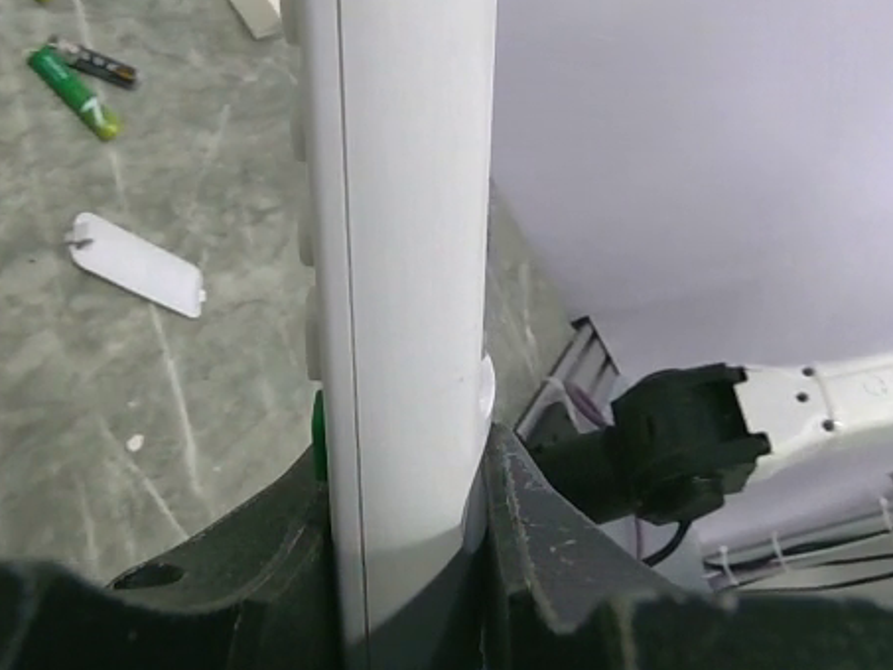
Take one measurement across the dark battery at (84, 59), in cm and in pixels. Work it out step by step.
Actual size: about 3.9 cm
Opposite edges: (49, 46), (136, 80)
Size in the image = sqrt((136 - 49)^2 + (80 - 46)^2) = 93 px
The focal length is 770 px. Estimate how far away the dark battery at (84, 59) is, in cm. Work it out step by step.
Distance from the camera = focal length * actual size / size in the image = 770 * 3.9 / 93 = 32.3 cm
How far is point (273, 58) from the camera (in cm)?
48.1
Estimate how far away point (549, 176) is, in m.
0.762
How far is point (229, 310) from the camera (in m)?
0.360
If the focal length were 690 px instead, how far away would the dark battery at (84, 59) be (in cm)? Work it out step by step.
Distance from the camera = focal length * actual size / size in the image = 690 * 3.9 / 93 = 28.9 cm
